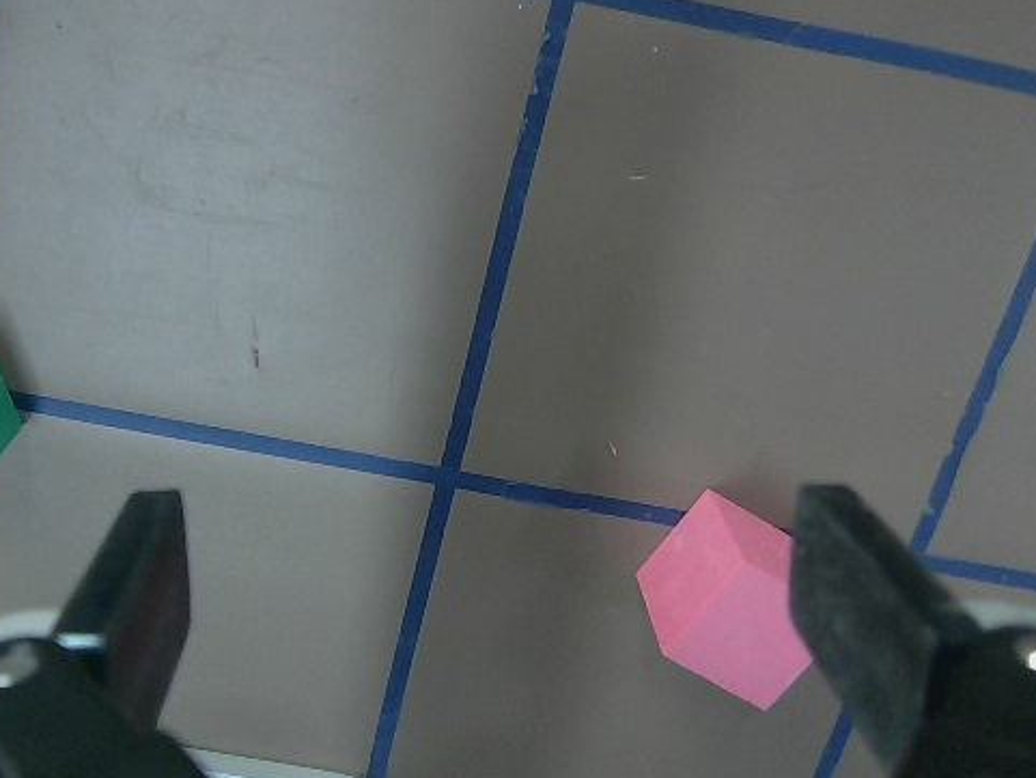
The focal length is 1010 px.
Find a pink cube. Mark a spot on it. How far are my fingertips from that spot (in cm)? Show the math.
Where the fingertips would meet: at (486, 508), depth ≈ 15.9 cm
Pink cube: at (714, 585), depth ≈ 45.0 cm
Forward = object depth − fingertip depth = 45.0 − 15.9 = 29.1 cm
Right of the fingertips ≈ 12.2 cm
Down from the fingertips ≈ 10.5 cm
Distance = √(forward² + right² + down²) = √(29.1² + 12.2² + 10.5²) = 33.3 cm
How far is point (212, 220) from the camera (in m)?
0.456
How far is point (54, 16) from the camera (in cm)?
42.9
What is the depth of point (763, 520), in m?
0.500
